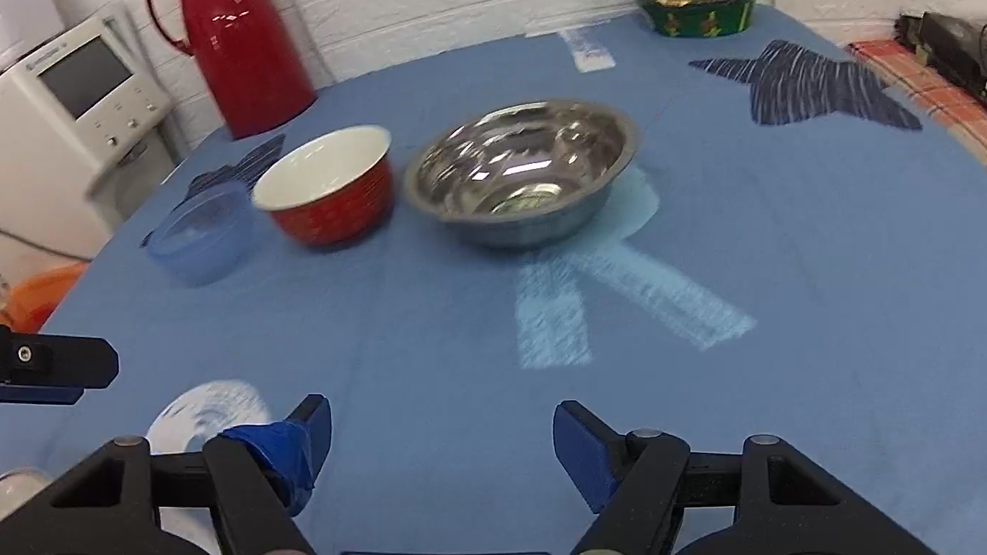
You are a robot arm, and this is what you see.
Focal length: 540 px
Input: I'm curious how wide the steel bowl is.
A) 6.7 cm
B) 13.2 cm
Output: B)
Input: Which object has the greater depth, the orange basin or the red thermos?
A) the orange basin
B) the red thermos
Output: A)
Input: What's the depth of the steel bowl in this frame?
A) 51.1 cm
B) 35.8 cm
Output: B)
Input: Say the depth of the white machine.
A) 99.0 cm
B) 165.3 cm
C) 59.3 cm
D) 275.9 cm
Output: C)
